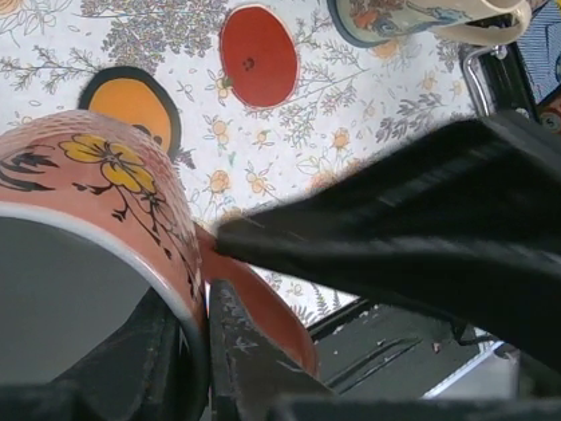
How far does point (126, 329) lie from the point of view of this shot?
99mm

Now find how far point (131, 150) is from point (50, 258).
45mm

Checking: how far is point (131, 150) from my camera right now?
147mm

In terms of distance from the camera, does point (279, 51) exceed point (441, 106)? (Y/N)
N

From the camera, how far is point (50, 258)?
163mm

